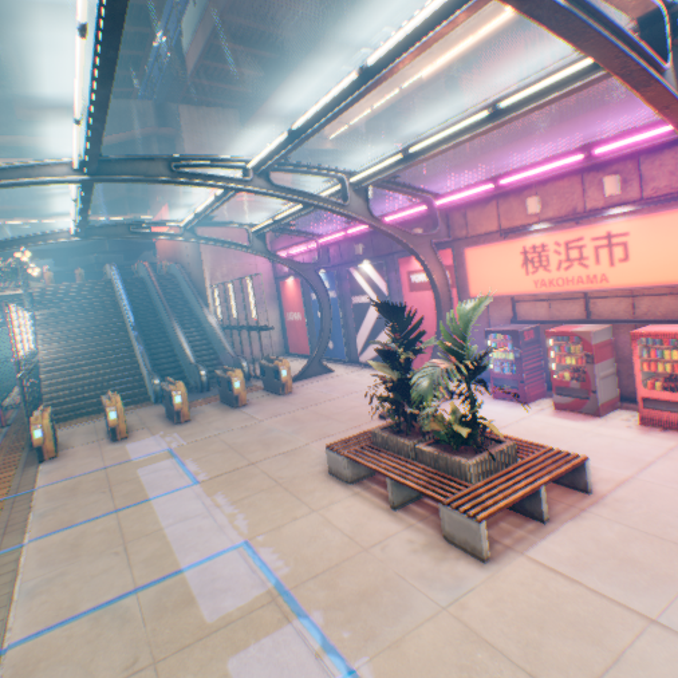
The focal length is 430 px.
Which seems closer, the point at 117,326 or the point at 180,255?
the point at 117,326

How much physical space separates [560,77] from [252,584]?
8.70 metres

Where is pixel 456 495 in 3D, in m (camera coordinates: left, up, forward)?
(-1.69, -2.26, 6.56)

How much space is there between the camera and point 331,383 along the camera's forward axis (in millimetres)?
17403

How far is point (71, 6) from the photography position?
47.2 feet

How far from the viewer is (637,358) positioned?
375 inches

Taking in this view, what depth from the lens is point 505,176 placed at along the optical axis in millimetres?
11154

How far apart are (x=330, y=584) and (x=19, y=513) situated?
7589 millimetres

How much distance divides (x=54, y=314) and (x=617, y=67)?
968 inches

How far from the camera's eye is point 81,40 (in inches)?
165

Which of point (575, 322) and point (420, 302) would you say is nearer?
point (575, 322)

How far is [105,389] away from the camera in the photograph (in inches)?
736

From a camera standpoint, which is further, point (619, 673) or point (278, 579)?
point (278, 579)

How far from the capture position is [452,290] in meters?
14.5

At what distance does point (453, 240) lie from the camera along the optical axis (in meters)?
14.2

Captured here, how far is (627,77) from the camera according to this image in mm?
5210

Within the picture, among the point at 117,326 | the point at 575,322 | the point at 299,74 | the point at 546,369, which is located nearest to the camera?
the point at 575,322

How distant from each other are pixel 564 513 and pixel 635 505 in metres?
1.05

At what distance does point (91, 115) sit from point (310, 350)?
59.7 feet

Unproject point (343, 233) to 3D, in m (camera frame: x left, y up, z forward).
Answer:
(-0.15, 4.37, 17.38)

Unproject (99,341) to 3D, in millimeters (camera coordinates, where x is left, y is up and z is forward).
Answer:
(12036, -47, 20915)

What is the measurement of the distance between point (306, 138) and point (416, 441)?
6.06 meters

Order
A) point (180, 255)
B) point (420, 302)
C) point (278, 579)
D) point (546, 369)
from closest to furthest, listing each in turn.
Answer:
1. point (278, 579)
2. point (546, 369)
3. point (420, 302)
4. point (180, 255)
